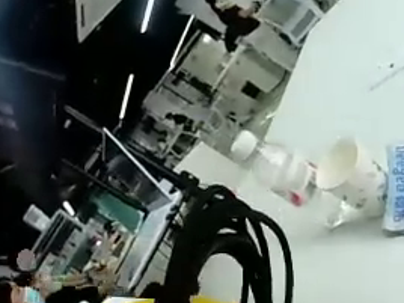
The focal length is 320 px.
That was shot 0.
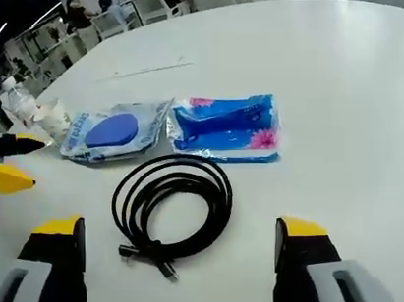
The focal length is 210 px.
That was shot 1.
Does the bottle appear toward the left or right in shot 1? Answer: left
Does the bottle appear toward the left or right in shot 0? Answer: right
